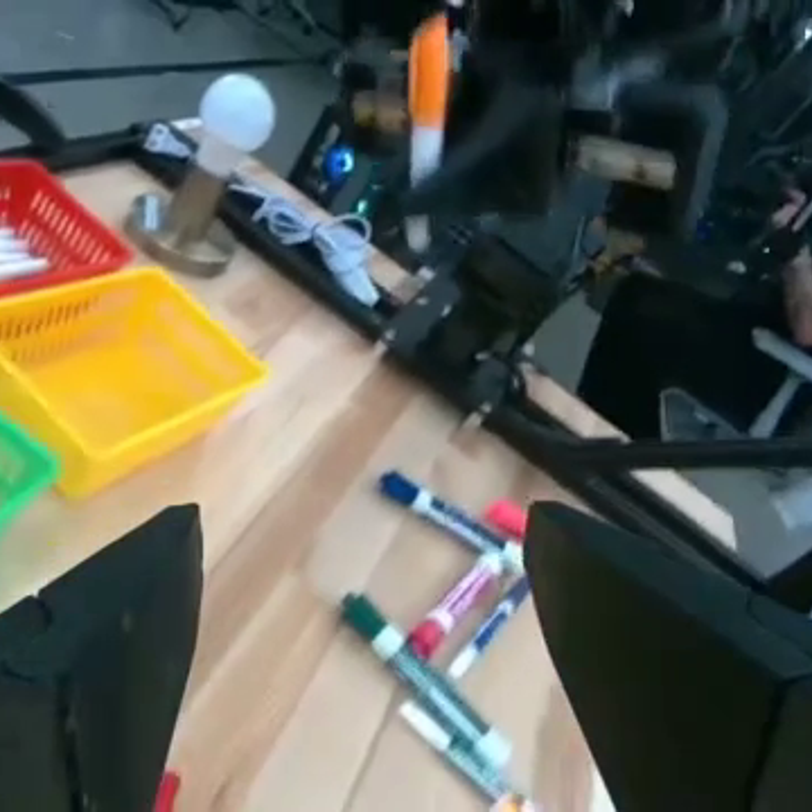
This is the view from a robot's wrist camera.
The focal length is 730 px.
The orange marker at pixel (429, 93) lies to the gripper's right.
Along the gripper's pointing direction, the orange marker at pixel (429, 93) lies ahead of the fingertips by 241 mm.
